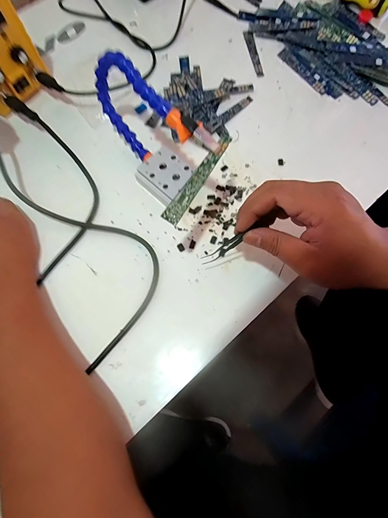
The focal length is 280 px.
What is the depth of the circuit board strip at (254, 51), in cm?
43.6
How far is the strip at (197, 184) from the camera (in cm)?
25.2
